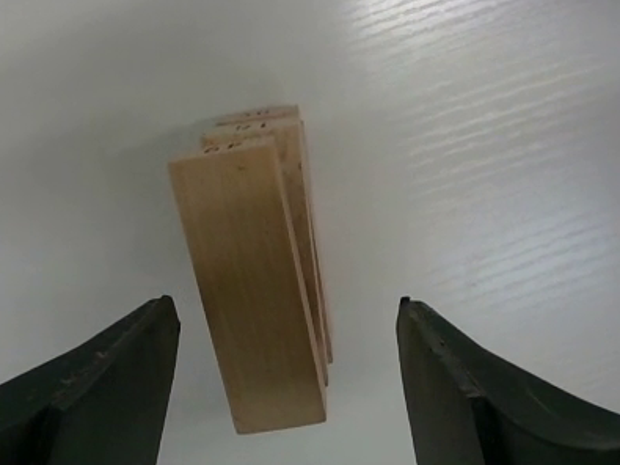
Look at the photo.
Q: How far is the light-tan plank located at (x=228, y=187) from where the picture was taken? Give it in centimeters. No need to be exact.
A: 14
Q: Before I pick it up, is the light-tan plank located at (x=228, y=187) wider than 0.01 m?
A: yep
